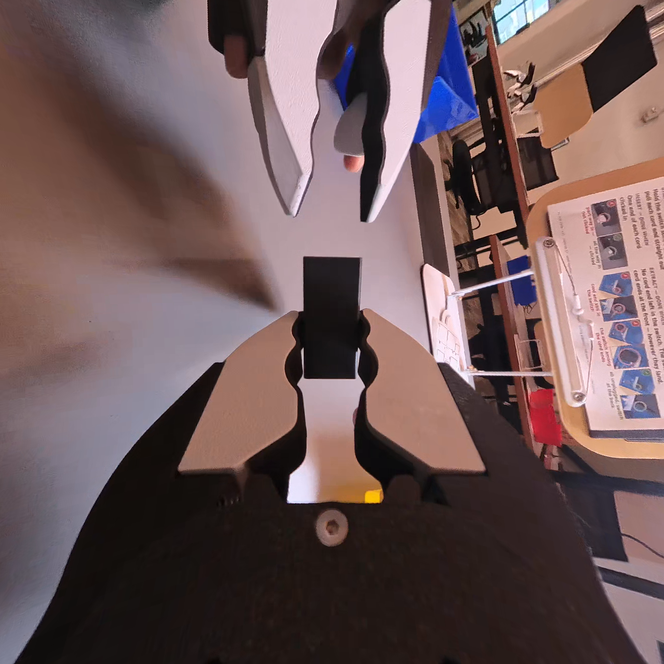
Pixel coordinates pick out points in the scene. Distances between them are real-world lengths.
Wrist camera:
* **the spot at (174, 596) / the spot at (164, 442) distance:** 3 cm
* **the spot at (294, 349) distance from lens:** 10 cm
* **the spot at (579, 462) observed depth:** 178 cm
* **depth reading for the spot at (164, 442):** 7 cm
* **distant one of the spot at (661, 96), the spot at (178, 338):** the spot at (661, 96)
* **the spot at (661, 96) to the spot at (294, 349) dist:** 561 cm
* **the spot at (54, 347) or the spot at (174, 596) in front:** the spot at (174, 596)
